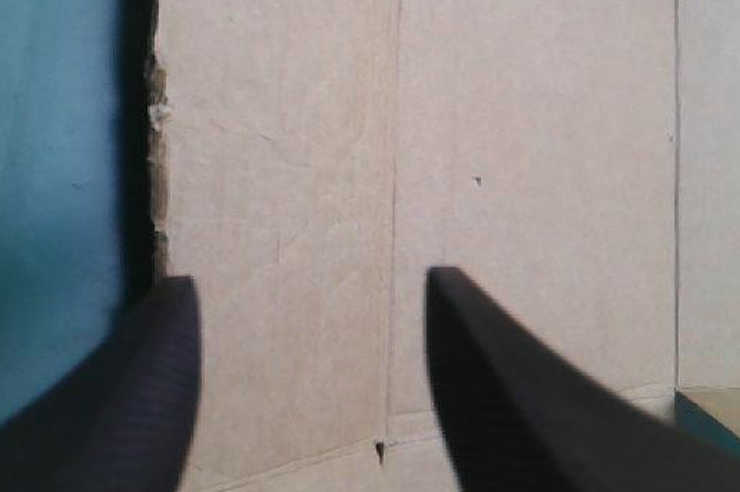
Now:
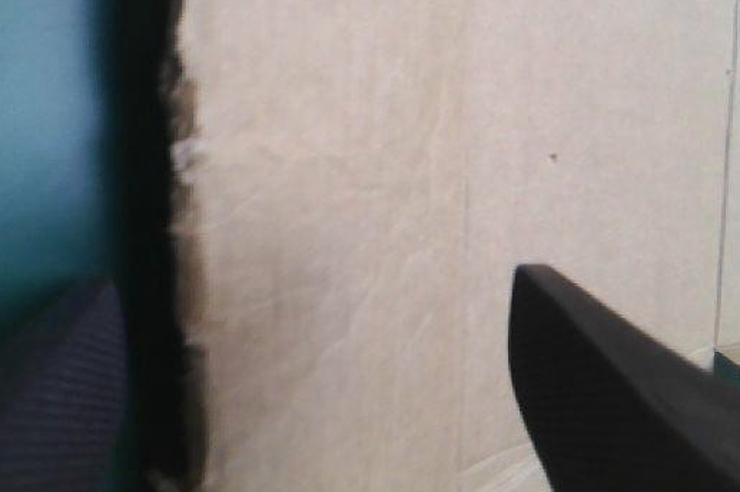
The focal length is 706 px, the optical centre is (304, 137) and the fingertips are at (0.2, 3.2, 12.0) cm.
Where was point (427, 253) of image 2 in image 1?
[352, 226]
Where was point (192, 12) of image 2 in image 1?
[163, 30]
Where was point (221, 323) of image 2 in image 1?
[178, 223]
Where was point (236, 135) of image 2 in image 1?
[193, 108]
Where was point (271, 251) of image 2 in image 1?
[217, 187]
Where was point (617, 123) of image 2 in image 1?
[543, 163]
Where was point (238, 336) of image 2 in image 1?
[190, 235]
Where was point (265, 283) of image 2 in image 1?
[212, 207]
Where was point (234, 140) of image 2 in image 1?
[191, 111]
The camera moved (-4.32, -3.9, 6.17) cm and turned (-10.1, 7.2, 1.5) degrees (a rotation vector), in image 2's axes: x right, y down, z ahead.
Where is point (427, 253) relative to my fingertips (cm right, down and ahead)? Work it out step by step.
Match in image 1: (352, 226)
Lens distortion: small
Without the rotation = (352, 226) rotated by (10.1, -7.2, -1.5) degrees = (264, 101)
Parallax in x = 264 − 427 = -163 px
Pixels from centre = 264 − 304 = -40 px
Depth = (focal length × move right − pixels from centre × move ahead) ÷ parallax = (706 × (-4.32) − (-40) × 6.17) ÷ (-163) = (-3049.92 − (-246.8)) ÷ (-163) = -2803.12 ÷ (-163) = 17.2 cm
Right of the camera = (x − centre x) × depth ÷ focal length = (427 − 304) × 17.2 ÷ 706 = 3.0 cm
Down from the camera = (y − centre y) × depth ÷ focal length = (253 − 137) × 17.2 ÷ 706 = 2.8 cm
Offset = (right, down, depth) − fingertips = (3.0, 2.8, 17.2) − (0.2, 3.2, 12.0) = (2.8, -0.4, 5.2) cm
Would the fingertips close on that exact spot? no
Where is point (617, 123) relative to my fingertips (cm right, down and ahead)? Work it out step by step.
Match in image 1: (543, 163)
Lens distortion: small
Without the rotation = (543, 163) rotated by (10.1, -7.2, -1.5) degrees = (448, 34)
Parallax in x = 448 − 617 = -169 px
Pixels from centre = 448 − 304 = 144 px
Depth = (focal length × move right − pixels from centre × move ahead) ÷ parallax = (706 × (-4.32) − 144 × 6.17) ÷ (-169) = (-3049.92 − 888.48) ÷ (-169) = -3938.4 ÷ (-169) = 23.3 cm
Right of the camera = (x − centre x) × depth ÷ focal length = (617 − 304) × 23.3 ÷ 706 = 10.3 cm
Down from the camera = (y − centre y) × depth ÷ focal length = (123 − 137) × 23.3 ÷ 706 = -0.5 cm
Offset = (right, down, depth) − fingertips = (10.3, -0.5, 23.3) − (0.2, 3.2, 12.0) = (10.1, -3.7, 11.3) cm
Would the fingertips close on that exact spot? no
